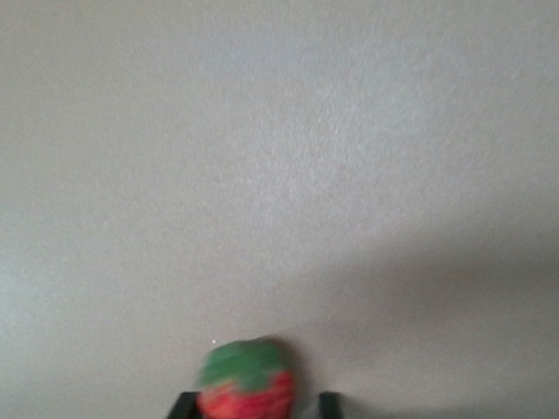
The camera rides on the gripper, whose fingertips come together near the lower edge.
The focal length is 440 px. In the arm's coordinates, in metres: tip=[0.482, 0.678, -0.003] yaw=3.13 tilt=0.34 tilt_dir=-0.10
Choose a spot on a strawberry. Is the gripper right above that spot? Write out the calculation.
Strawberry: pixel (247, 380)
Spot straight below the gripper: (260, 418)
Error right in the image ≈ 0.004 m
Error up in the image ≈ 0.021 m
Image right, in the arm's axes = (cos(yaw), sin(yaw)) = (cos(3.13), sin(3.13)) = (-1.000, 0.012)
Image up, in the arm's axes = (-sin(yaw), cos(yaw)) = (-0.012, -1.000)
Move = error right × image right + error up × image up = 0.004 × (-1.000, 0.012) + 0.021 × (-0.012, -1.000) = (-0.004, -0.021) m
Target = tip + move = (0.482, 0.678) + (-0.004, -0.021) = (0.478, 0.657) m
Length of the move = √((-0.004)² + (-0.021)²) = 0.021 m
Lined up (within 0.02 m)? 0.021 ≥ 0.02, so no
